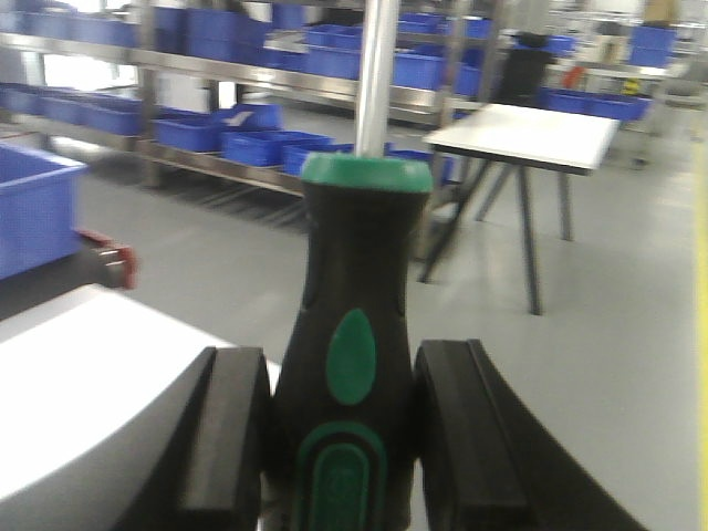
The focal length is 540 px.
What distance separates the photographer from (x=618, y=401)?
190.5cm

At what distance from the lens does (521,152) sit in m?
2.178

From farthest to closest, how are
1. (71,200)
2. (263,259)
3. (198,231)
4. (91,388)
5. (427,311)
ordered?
(198,231) → (263,259) → (427,311) → (71,200) → (91,388)

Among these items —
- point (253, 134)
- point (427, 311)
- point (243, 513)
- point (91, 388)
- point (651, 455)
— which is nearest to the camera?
point (243, 513)

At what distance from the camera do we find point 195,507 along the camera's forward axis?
6.8 centimetres

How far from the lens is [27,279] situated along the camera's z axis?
956 mm

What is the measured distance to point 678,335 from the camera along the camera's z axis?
2.308 m

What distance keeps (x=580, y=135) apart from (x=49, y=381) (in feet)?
7.892

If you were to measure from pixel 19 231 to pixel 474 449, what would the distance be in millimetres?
1014

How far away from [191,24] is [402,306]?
144.52 inches

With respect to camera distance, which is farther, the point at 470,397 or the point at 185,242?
the point at 185,242

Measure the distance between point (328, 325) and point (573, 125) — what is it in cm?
294.3

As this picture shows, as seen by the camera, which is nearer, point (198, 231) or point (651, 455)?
point (651, 455)

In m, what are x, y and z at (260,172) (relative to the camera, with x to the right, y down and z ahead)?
(-0.447, -0.383, 2.975)

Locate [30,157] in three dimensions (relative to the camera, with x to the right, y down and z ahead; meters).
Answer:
(-0.592, -0.161, 1.044)

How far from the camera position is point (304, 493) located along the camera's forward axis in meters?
0.095

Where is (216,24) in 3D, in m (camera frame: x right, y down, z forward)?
(-0.758, -1.306, 3.298)

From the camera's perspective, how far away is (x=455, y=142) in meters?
2.279

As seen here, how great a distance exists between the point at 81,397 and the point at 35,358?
12.2 cm

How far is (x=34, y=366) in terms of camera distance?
0.799 m

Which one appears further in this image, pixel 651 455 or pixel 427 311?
pixel 427 311

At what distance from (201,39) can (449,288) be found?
7.076ft

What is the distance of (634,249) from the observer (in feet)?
10.272
